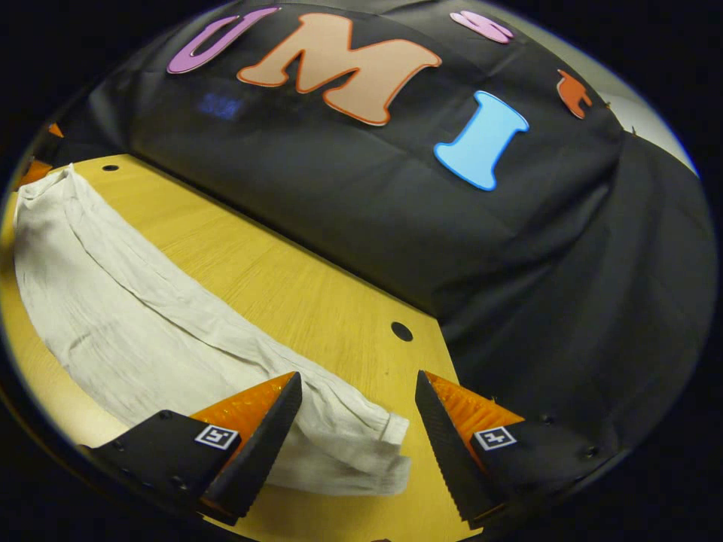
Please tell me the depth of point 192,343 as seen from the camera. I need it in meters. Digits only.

0.183

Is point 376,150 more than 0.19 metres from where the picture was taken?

yes

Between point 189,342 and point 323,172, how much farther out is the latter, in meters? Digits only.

0.288

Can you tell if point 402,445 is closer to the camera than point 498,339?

yes

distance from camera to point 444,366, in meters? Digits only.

0.432

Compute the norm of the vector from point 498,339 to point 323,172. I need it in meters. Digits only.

0.721

